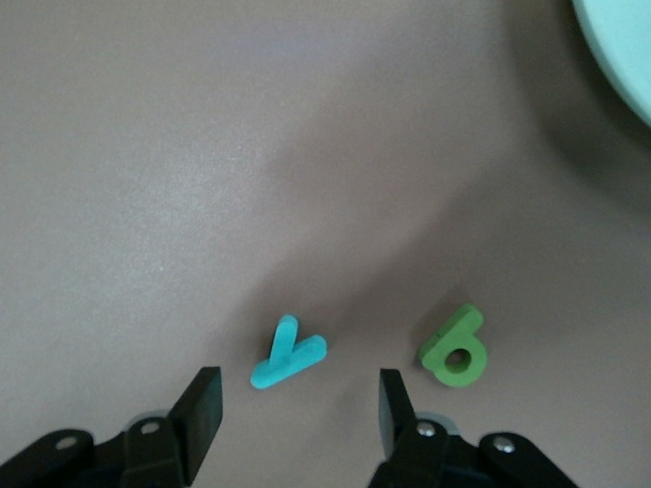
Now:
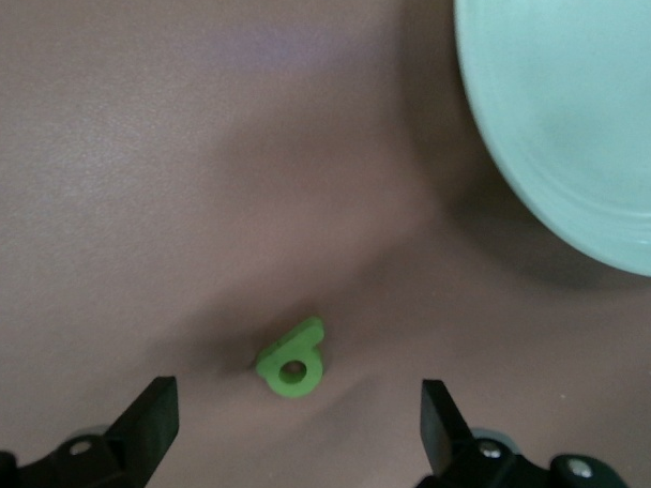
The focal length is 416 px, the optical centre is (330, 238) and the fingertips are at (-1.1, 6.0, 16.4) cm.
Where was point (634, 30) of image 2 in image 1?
out of view
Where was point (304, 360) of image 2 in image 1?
[467, 347]
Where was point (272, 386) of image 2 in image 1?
[439, 378]
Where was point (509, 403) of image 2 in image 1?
out of view
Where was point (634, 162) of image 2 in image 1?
out of view
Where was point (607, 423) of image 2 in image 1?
out of view
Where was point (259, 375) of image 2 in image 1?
[425, 367]
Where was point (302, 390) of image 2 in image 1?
[468, 378]
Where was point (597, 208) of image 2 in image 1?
out of view
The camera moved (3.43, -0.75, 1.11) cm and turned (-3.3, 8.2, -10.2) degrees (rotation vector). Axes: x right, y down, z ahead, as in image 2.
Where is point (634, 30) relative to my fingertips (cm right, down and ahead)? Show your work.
In image 1: out of view, so can't triangulate
Depth ≈ 15.0 cm
Right of the camera ≈ 11.1 cm
Down from the camera ≈ -7.6 cm
From the fingertips = (right, down, depth) - fingertips = (11.1, -7.6, 15.0) - (-1.1, 6.0, 16.4) = (12.2, -13.6, -1.4) cm
Between the fingers? no
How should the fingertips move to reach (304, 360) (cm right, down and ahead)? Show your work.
In image 1: (467, 347)
Lens distortion: small
Corrected for the turn = (467, 347) rotated by (3.3, -8.2, 10.2) degrees = (384, 335)
Parallax in x = 384 - 304 = 80 px
Pixels from centre = 384 - 330 = 54 px
Depth = (focal length * move right - pixels from centre * move ahead) / parallax = (416 * 3.43 - 54 * 1.11) / 80 = (1426.88 - 59.94) / 80 = 1366.94 / 80 = 17.1 cm
Right of the camera = (x - centre x) * depth / focal length = (304 - 330) * 17.1 / 416 = -1.1 cm
Down from the camera = (y - centre y) * depth / focal length = (360 - 238) * 17.1 / 416 = 5.0 cm
From the fingertips = (right, down, depth) - fingertips = (-1.1, 5.0, 17.1) - (-1.1, 6.0, 16.4) = (0.0, -1.0, 0.7) cm
Between the fingers? maybe
